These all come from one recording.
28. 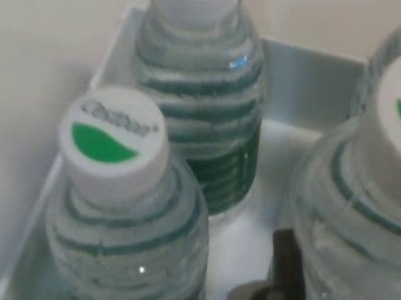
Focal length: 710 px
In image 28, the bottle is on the left.
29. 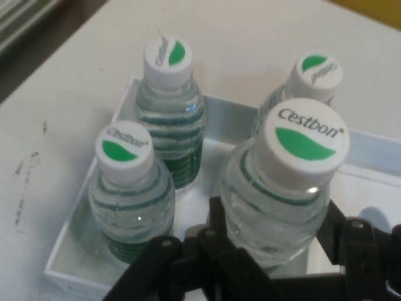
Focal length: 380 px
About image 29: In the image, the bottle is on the left.
